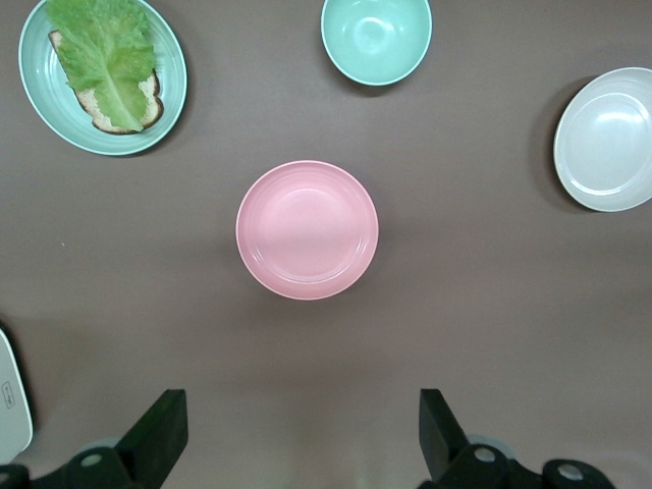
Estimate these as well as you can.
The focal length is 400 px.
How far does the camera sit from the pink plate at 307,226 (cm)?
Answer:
57.0 cm.
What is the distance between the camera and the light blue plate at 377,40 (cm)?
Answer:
51.2 cm.
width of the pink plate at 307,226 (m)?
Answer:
0.197 m.
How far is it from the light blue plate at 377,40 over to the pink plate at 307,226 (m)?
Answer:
0.265 m.
